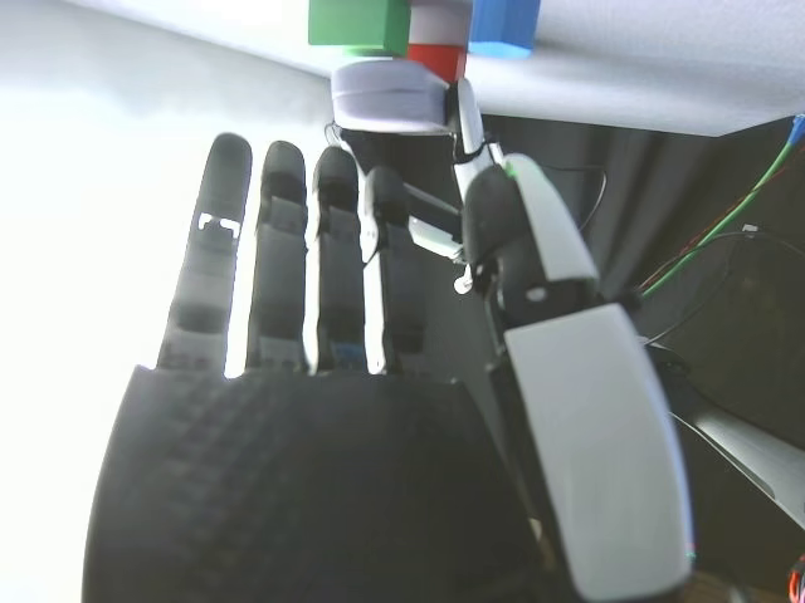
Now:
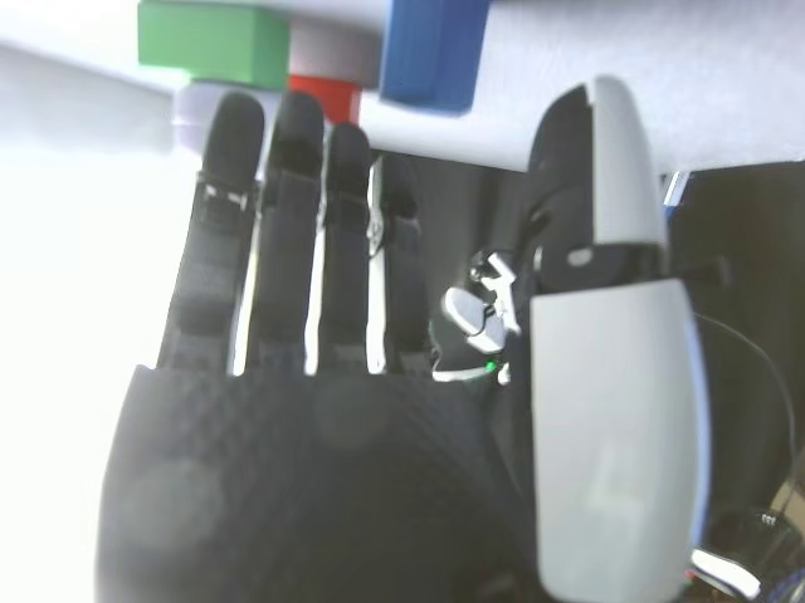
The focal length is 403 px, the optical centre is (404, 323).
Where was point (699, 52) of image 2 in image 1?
out of view
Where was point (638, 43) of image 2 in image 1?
out of view
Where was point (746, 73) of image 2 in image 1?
out of view
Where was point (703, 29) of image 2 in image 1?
out of view
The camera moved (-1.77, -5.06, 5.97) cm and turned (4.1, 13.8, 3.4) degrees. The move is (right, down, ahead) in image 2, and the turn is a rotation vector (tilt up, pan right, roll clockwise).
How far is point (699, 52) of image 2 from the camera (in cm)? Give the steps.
In image 1: out of view, so can't triangulate
Depth ≈ 14.7 cm
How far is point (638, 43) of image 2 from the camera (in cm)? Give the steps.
In image 1: out of view, so can't triangulate
Depth ≈ 15.0 cm
